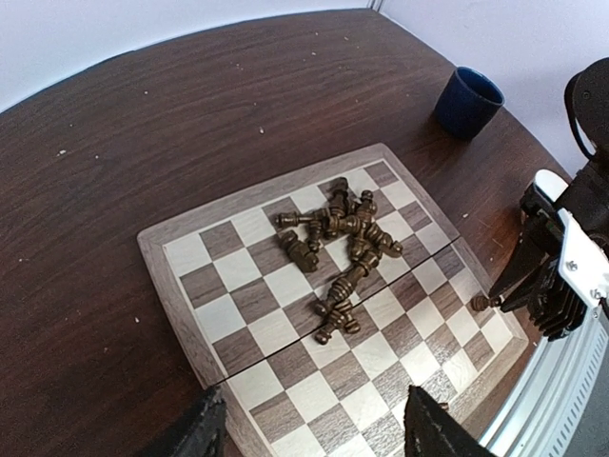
- point (166, 407) / point (348, 225) distance (centimeters): 21.6
- point (491, 312) z-depth (centimeters): 28.5
- point (153, 435) depth (from camera) (centimeters): 19.8
- point (166, 407) depth value (centimeters): 21.1
- sensor-to-point (510, 273) distance (centimeters): 23.1
